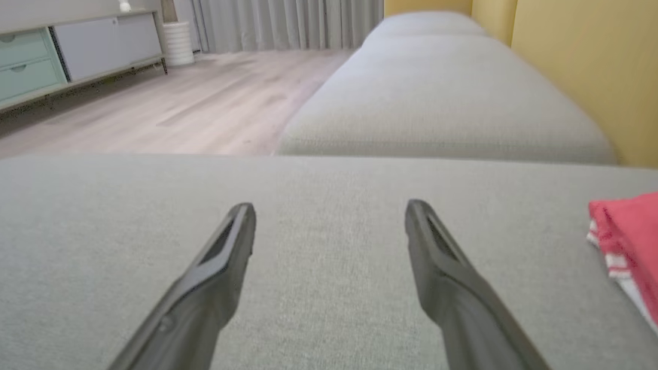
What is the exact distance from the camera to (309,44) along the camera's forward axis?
142.54 inches

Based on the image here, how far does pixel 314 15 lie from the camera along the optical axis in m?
3.48

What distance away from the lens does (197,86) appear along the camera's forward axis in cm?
249.6

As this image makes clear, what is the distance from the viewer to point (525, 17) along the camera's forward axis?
1.21 meters

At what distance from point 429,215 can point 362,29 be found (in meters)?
3.66

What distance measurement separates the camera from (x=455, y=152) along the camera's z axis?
564mm

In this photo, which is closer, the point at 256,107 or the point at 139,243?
the point at 139,243

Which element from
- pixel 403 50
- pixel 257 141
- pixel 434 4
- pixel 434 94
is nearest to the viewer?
pixel 434 94

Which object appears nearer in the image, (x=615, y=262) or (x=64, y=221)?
(x=615, y=262)

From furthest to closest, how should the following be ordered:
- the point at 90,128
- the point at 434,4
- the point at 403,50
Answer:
the point at 434,4, the point at 90,128, the point at 403,50

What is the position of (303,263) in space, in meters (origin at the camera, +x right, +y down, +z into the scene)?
(-0.018, 0.055, 0.261)

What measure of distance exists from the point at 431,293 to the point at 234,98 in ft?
7.34

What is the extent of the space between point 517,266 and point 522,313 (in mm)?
41

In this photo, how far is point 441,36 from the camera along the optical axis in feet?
4.33

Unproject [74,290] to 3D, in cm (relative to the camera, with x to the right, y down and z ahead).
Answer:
(-17.8, 7.4, 25.5)

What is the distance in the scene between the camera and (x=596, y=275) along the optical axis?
0.24 m

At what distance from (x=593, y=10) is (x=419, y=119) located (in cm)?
44.5

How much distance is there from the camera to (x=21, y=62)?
6.009ft

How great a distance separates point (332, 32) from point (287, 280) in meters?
3.60

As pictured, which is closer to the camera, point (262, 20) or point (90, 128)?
point (90, 128)

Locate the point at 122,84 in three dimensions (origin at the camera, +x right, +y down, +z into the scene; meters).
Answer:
(-1.548, -0.754, 2.740)

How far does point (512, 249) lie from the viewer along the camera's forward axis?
264 millimetres

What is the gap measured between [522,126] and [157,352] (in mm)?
613
